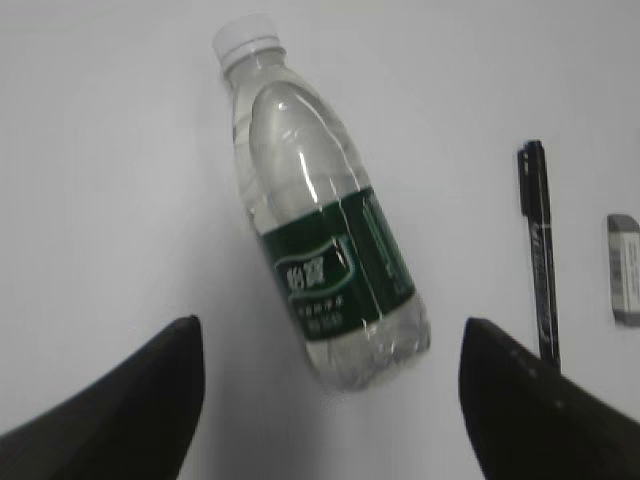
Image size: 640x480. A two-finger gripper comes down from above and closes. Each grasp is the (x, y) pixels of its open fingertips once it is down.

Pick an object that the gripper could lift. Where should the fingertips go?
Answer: [[228, 223], [374, 159]]

